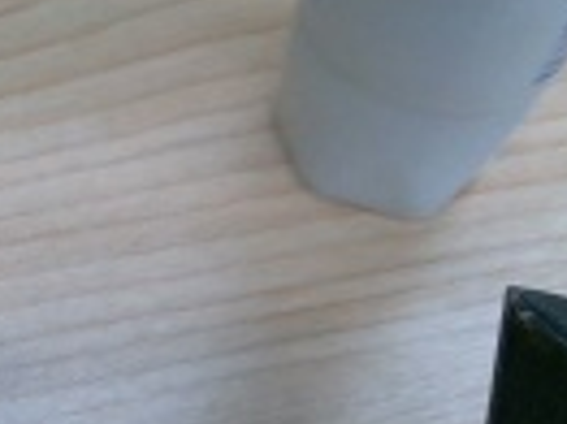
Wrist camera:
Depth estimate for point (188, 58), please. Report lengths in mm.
about 167 mm
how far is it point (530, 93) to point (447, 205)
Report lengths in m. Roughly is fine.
about 0.03 m
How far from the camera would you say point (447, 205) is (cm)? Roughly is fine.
about 16 cm
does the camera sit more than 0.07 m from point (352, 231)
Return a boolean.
true
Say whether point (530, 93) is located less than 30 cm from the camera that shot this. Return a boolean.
true
